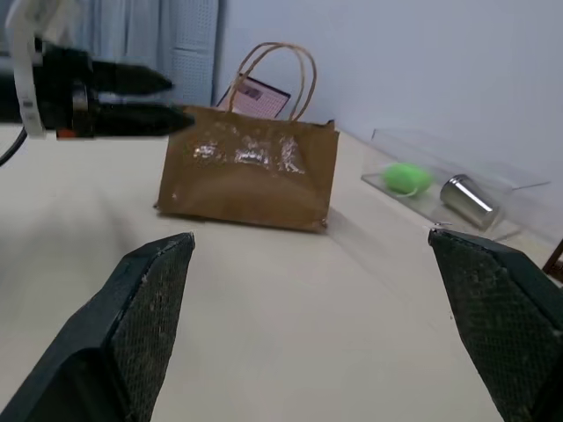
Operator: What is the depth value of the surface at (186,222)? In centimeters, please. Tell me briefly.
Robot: The depth is 39.2 centimetres.
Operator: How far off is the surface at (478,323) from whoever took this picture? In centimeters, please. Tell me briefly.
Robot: Depth: 7.8 centimetres.
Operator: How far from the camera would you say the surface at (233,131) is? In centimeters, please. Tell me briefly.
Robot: Estimated at 40.0 centimetres.
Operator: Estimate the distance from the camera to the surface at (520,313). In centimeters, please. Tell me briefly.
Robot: Maybe 6.5 centimetres.
